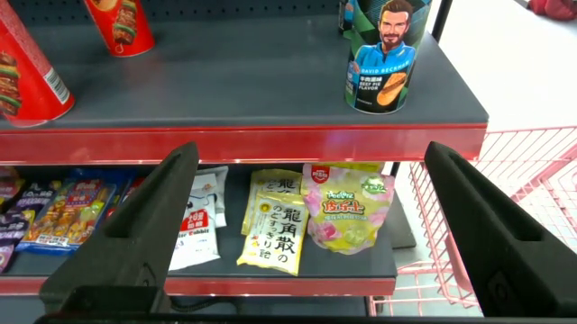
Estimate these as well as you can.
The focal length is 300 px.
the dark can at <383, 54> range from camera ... 262 mm
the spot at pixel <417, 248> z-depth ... 1010 mm
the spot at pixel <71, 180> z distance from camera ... 794 mm
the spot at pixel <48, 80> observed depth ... 311 mm
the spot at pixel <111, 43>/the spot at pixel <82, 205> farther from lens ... the spot at pixel <82, 205>
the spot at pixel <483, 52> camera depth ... 2003 mm
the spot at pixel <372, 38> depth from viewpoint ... 256 mm
